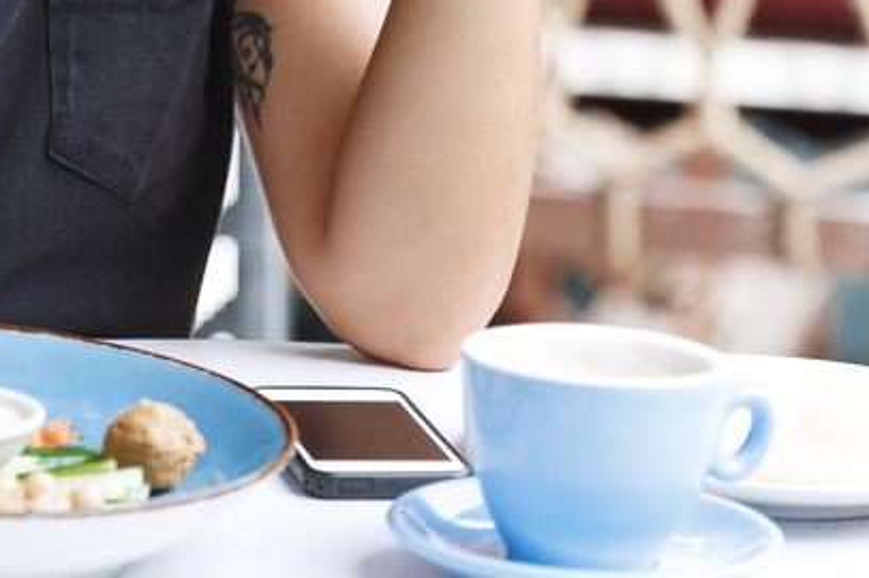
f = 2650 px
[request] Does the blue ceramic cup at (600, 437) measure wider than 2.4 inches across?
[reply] yes
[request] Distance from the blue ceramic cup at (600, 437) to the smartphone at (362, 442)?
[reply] ~6.1 inches
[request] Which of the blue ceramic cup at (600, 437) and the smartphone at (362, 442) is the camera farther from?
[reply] the smartphone
